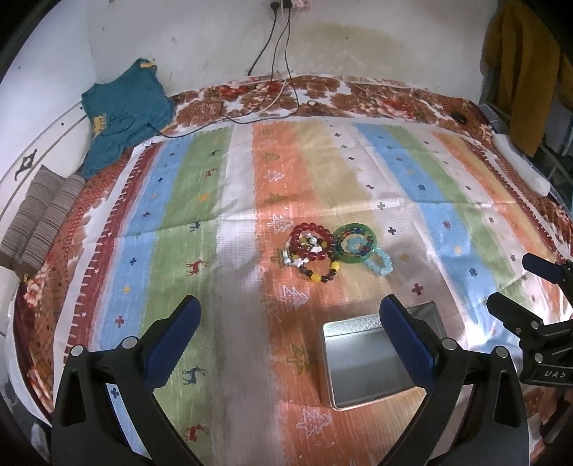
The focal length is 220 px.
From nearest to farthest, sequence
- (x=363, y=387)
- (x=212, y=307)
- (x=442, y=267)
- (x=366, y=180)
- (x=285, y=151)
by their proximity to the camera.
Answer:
(x=363, y=387), (x=212, y=307), (x=442, y=267), (x=366, y=180), (x=285, y=151)

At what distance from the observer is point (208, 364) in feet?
0.721

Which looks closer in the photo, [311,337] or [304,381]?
[304,381]

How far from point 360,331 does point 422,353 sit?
0.660ft

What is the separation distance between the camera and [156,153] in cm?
52.6

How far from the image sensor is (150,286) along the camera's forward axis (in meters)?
0.286

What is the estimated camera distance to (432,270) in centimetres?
30.2

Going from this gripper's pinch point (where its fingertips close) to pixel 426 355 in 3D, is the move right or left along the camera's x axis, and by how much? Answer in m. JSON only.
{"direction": "right", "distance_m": 0.050}

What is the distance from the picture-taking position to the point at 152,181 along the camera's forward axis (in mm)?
447

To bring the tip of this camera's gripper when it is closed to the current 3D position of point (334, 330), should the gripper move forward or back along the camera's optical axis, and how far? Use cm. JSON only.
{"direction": "forward", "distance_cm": 9.5}

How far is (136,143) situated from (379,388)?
88.2cm

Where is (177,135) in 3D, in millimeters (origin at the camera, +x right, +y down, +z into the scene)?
(-365, -326, 594)

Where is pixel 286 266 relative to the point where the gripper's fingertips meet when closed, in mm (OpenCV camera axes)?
(-5, 9, 185)

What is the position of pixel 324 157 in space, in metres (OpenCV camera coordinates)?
(0.081, -0.184, 0.488)

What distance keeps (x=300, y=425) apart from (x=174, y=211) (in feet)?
1.321

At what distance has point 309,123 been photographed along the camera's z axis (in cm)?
60.6

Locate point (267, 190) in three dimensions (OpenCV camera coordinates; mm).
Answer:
(-44, -88, 417)

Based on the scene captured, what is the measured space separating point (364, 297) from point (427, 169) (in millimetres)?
415

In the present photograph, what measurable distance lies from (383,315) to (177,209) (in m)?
0.401

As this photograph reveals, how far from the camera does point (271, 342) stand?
241mm

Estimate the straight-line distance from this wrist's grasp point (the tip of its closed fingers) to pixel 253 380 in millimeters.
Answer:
158

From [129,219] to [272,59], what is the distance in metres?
0.851

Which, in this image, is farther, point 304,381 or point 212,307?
point 212,307

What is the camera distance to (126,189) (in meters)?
0.437

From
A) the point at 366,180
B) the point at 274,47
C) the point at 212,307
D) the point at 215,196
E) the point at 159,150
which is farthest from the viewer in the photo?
the point at 274,47

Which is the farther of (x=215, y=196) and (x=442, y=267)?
(x=215, y=196)

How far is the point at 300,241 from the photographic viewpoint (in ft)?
1.130
